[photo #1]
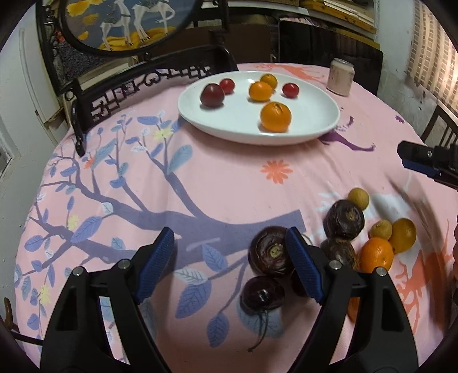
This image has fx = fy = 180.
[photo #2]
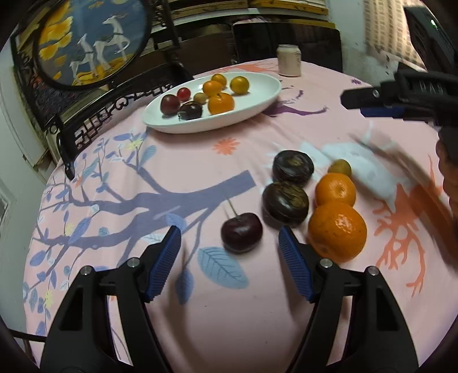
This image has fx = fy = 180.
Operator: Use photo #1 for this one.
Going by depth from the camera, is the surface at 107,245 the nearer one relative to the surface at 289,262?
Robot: No
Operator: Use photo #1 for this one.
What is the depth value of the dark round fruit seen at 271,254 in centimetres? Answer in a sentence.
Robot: The dark round fruit seen at 271,254 sits about 11.8 centimeters away.
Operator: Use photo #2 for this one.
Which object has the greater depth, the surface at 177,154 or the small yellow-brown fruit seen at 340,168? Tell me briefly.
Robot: Looks like the surface at 177,154.
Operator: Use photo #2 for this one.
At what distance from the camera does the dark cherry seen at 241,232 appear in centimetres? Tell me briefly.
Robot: Estimated at 11.8 centimeters.
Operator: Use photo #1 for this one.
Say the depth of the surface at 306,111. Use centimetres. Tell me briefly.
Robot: Maybe 26.2 centimeters.
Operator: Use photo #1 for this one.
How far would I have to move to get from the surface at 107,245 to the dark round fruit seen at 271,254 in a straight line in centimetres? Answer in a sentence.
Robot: My estimate is 15.4 centimeters.
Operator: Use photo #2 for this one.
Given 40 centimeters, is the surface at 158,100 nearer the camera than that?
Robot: Yes
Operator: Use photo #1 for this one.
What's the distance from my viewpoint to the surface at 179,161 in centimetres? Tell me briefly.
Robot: Around 19.5 centimeters.
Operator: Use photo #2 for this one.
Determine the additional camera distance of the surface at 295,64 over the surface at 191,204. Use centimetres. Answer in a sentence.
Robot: That's about 19.5 centimeters.
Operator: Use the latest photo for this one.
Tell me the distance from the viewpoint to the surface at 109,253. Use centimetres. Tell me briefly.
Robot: About 14.0 centimeters from the camera.
